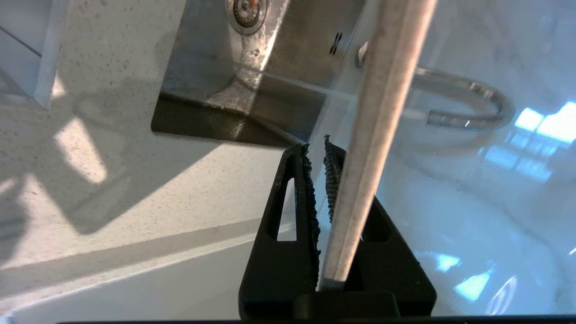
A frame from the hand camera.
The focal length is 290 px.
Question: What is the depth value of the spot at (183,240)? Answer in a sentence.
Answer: Its depth is about 18.2 inches.

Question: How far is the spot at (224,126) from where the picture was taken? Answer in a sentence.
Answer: It's 23.5 inches away.

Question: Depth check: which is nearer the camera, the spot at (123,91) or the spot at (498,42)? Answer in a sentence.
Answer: The spot at (123,91) is closest.

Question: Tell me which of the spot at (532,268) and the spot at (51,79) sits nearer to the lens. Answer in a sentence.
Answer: The spot at (51,79) is closer to the camera.

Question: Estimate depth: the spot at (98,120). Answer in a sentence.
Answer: Its depth is about 11.9 inches.

